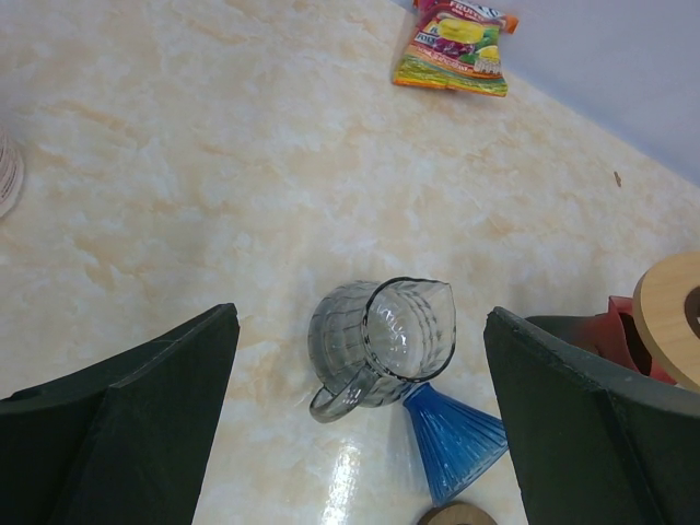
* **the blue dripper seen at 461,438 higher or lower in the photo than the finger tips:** lower
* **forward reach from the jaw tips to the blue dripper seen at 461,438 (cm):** 3.6
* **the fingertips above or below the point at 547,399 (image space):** above
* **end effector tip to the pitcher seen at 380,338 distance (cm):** 23.7
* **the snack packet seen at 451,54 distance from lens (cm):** 48.7
